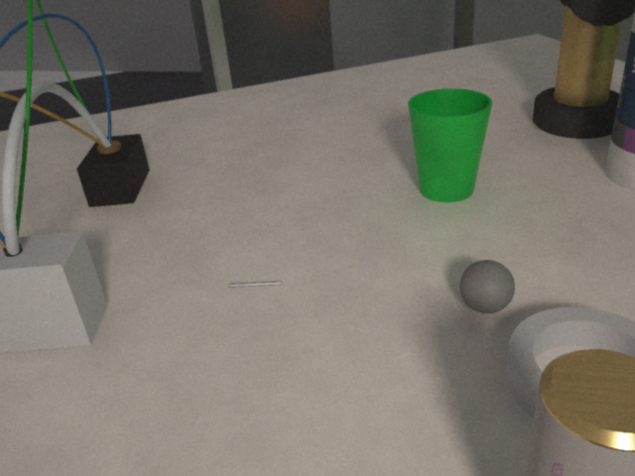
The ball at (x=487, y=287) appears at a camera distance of 0.462 m.
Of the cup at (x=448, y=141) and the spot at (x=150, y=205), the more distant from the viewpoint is the spot at (x=150, y=205).
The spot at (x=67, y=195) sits 0.736 m from the camera.
